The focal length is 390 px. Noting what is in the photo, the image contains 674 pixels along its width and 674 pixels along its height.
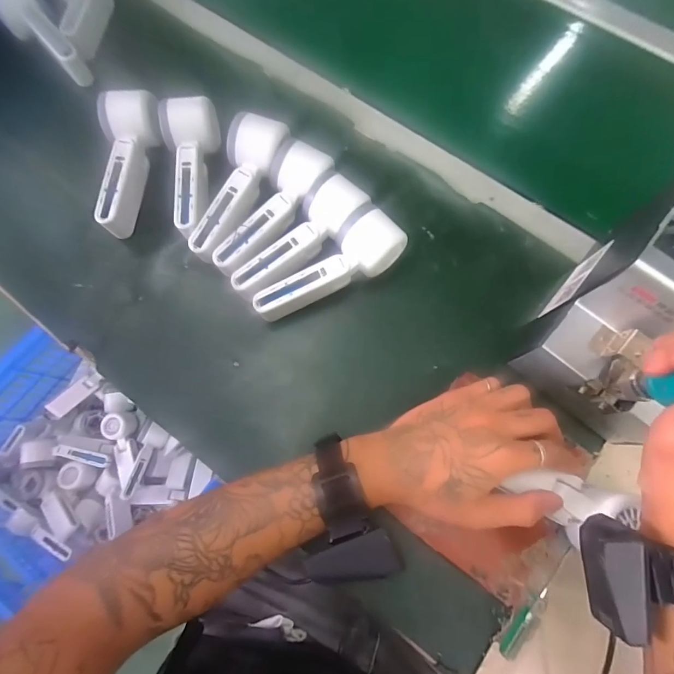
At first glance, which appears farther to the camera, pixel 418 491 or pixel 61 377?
pixel 61 377

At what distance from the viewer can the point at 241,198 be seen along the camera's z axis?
1.318 ft

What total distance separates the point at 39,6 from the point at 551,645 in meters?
0.860

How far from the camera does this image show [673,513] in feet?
0.755

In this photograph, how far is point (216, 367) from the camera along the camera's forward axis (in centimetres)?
39.9

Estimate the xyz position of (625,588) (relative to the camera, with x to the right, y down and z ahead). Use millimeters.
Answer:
(170, 149, 231)

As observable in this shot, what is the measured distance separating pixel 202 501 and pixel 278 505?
6.1 centimetres

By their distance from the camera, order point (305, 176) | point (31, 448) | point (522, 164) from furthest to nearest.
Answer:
point (31, 448), point (522, 164), point (305, 176)

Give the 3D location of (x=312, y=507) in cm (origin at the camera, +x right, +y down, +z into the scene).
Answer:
(-1.9, 12.7, 29.1)

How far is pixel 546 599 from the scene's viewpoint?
1.096 ft

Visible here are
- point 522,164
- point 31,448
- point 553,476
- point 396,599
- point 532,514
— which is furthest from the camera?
point 31,448

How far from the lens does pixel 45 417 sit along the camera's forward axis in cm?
76.1

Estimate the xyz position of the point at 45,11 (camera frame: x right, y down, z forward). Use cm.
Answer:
(-35.4, -39.6, 47.5)

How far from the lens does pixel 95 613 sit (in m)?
0.256

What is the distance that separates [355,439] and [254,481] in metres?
0.088

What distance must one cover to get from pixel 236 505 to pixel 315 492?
0.199ft

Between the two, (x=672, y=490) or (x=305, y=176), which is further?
(x=305, y=176)

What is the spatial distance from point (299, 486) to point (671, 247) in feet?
1.209

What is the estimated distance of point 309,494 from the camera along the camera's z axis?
295 mm

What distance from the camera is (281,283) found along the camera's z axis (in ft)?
1.241

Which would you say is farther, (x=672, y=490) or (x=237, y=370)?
(x=237, y=370)

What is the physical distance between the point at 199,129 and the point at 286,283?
0.675ft

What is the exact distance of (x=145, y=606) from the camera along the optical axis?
0.265 m
